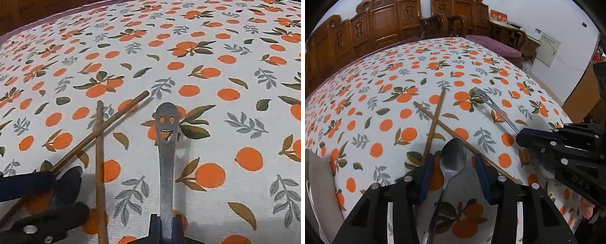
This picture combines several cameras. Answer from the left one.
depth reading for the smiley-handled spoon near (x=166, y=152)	14.7 centimetres
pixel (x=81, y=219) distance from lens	14.1 centimetres
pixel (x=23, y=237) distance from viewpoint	9.5 centimetres
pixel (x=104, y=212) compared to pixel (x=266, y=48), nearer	Pixel (x=104, y=212)
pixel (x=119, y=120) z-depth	21.9 centimetres
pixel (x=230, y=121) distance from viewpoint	19.2 centimetres
